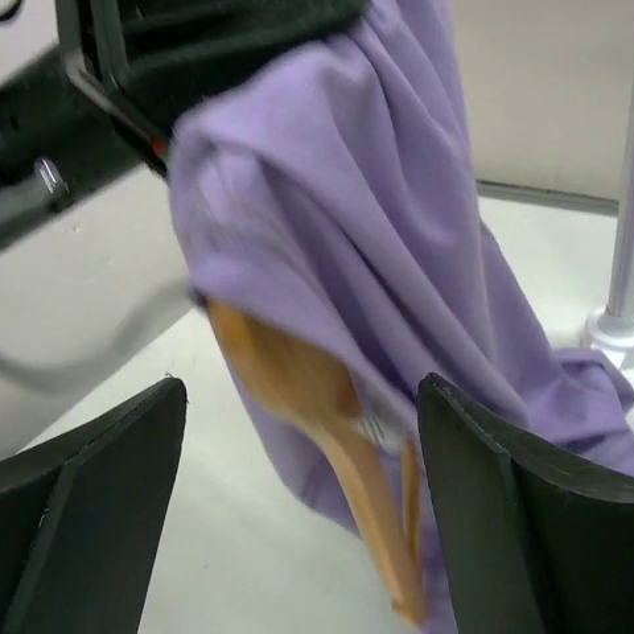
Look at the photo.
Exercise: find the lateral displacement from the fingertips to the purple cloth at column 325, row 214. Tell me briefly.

I'd say 0.8cm right.

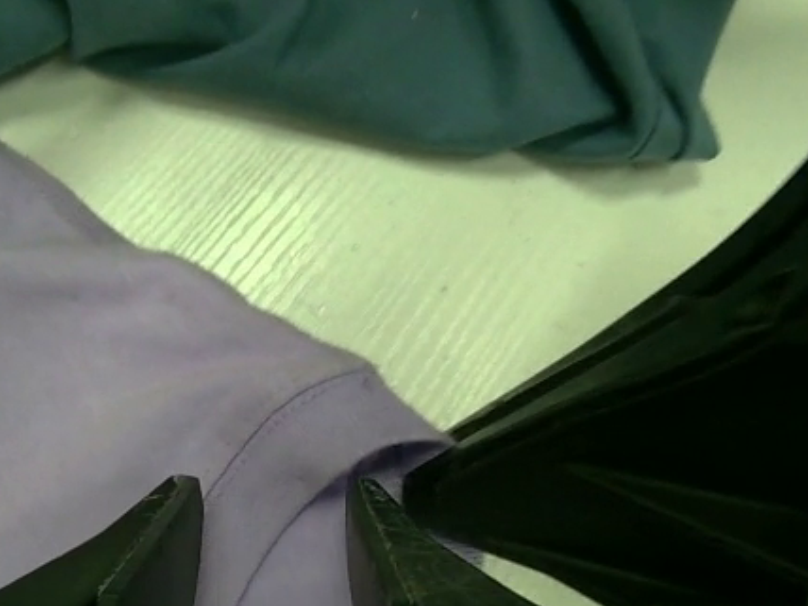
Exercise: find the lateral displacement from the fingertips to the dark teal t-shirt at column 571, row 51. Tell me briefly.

I'd say 8.5cm right.

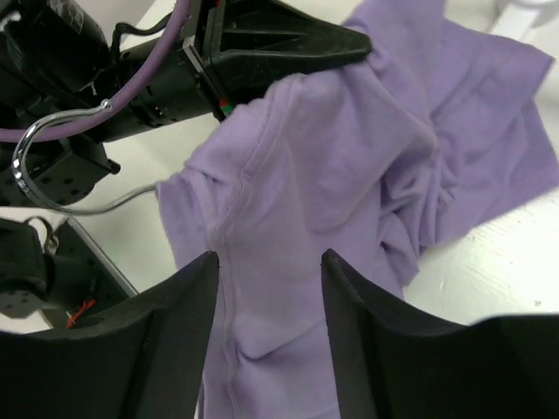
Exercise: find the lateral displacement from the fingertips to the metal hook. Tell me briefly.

I'd say 16.5cm left.

